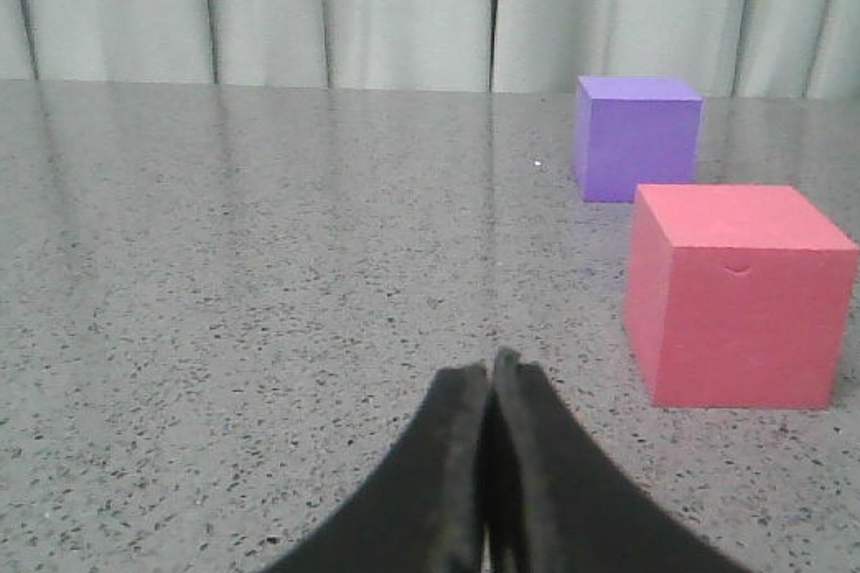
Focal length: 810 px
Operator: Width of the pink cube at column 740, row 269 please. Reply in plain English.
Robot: The estimated width of the pink cube at column 740, row 269 is 0.080 m.
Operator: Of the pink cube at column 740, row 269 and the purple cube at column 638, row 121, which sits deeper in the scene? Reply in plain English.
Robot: Between the pink cube at column 740, row 269 and the purple cube at column 638, row 121, the greater distance from the camera belongs to the purple cube.
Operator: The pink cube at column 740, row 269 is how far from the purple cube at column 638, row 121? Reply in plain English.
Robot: The Euclidean distance from the purple cube at column 638, row 121 to the pink cube at column 740, row 269 measures 0.201 m.
